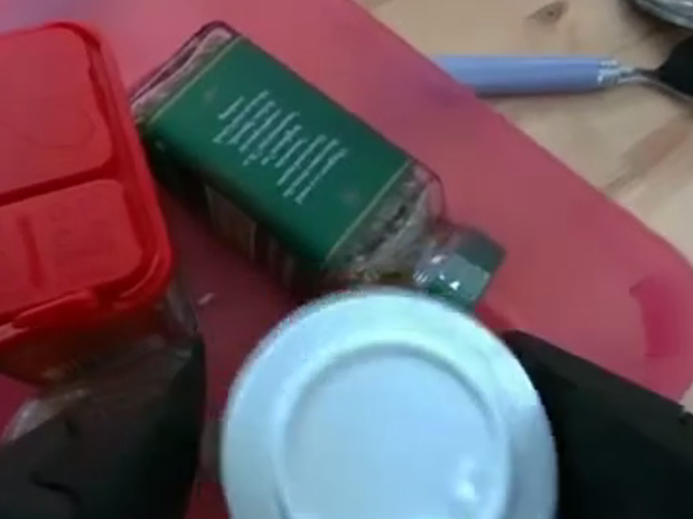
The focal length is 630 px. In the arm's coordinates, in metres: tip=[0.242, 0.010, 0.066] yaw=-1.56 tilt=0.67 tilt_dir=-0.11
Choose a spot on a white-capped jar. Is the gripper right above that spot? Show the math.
White-capped jar: at (387, 446)
Where the gripper would land: (352, 357)
Gap right in the picture ≈ -0.001 m
Gap up in the picture ≈ -0.015 m
Picture right, in the arm's axes = (cos(yaw), sin(yaw)) = (cos(-1.56), sin(-1.56)) = (0.011, -1.000)
Picture up, in the arm's axes = (-sin(yaw), cos(yaw)) = (1.000, 0.011)
Move = gap right × picture right + gap up × picture up = -0.001 × (0.011, -1.000) + (-0.015) × (1.000, 0.011) = (-0.015, 0.001) m
Target = tip + move = (0.242, 0.010) + (-0.015, 0.001) = (0.227, 0.011) m
Distance to move = √((-0.015)² + 0.001²) = 0.015 m
Lined up (within 0.02 m)? 0.015 < 0.02, so yes
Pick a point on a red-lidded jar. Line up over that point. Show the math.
Red-lidded jar: at (22, 186)
Where the gripper would land: (352, 357)
Gap right in the picture ≈ -0.061 m
Gap up in the picture ≈ 0.031 m
Picture right, in the arm's axes = (cos(yaw), sin(yaw)) = (cos(-1.56), sin(-1.56)) = (0.011, -1.000)
Picture up, in the arm's axes = (-sin(yaw), cos(yaw)) = (1.000, 0.011)
Move = gap right × picture right + gap up × picture up = -0.061 × (0.011, -1.000) + 0.031 × (1.000, 0.011) = (0.030, 0.061) m
Target = tip + move = (0.242, 0.010) + (0.030, 0.061) = (0.272, 0.071) m
Distance to move = √(0.030² + 0.061²) = 0.068 m
Already lined up (within 0.02 m)? 0.068 ≥ 0.02, so no
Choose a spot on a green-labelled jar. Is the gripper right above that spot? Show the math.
Green-labelled jar: at (290, 157)
Where the gripper would land: (352, 357)
Gap right in the picture ≈ -0.008 m
Gap up in the picture ≈ 0.058 m
Picture right, in the arm's axes = (cos(yaw), sin(yaw)) = (cos(-1.56), sin(-1.56)) = (0.011, -1.000)
Picture up, in the arm's axes = (-sin(yaw), cos(yaw)) = (1.000, 0.011)
Move = gap right × picture right + gap up × picture up = -0.008 × (0.011, -1.000) + 0.058 × (1.000, 0.011) = (0.058, 0.009) m
Target = tip + move = (0.242, 0.010) + (0.058, 0.009) = (0.300, 0.019) m
Distance to move = √(0.058² + 0.009²) = 0.059 m
Lined up (within 0.02 m)? 0.059 ≥ 0.02, so no
